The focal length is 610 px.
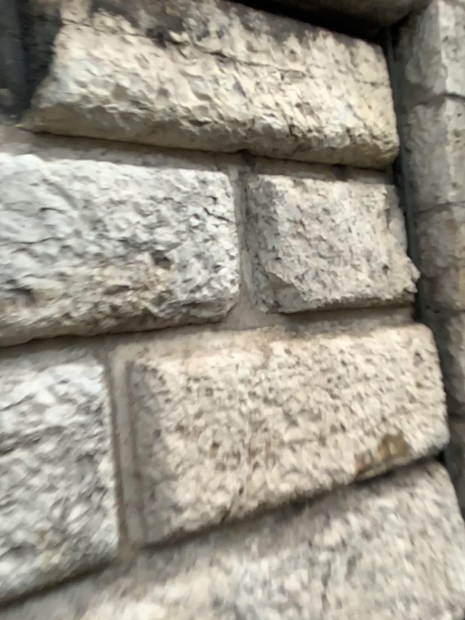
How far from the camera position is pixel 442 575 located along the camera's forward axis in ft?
5.39

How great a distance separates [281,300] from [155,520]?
0.61m

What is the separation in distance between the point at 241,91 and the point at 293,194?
0.91 feet

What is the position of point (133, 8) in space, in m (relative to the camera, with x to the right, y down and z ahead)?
(-0.21, -0.65, 1.31)

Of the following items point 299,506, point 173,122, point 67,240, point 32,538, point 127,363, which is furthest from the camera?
point 299,506

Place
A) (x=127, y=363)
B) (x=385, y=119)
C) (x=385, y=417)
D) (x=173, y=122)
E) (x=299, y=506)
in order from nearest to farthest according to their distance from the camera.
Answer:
(x=127, y=363), (x=173, y=122), (x=299, y=506), (x=385, y=417), (x=385, y=119)

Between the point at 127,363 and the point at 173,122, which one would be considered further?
the point at 173,122

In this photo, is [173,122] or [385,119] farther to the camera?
[385,119]

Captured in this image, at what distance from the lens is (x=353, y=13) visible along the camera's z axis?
178 centimetres

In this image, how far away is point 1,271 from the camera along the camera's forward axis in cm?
107

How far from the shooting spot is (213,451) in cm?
129

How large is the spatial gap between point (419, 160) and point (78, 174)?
112 centimetres

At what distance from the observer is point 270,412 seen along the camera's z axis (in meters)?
1.37

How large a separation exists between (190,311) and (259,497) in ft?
1.45

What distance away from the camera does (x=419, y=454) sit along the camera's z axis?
1697mm

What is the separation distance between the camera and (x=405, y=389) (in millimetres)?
1670

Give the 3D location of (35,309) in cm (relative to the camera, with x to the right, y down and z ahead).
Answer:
(-36, 0, 111)

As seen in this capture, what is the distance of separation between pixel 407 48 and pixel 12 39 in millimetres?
1185

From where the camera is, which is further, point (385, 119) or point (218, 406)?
point (385, 119)

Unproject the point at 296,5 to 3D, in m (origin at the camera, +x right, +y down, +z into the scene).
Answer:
(0.18, -0.85, 1.70)

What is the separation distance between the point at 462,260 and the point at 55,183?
1178mm

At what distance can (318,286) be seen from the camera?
1.56 m

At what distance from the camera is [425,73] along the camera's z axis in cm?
183
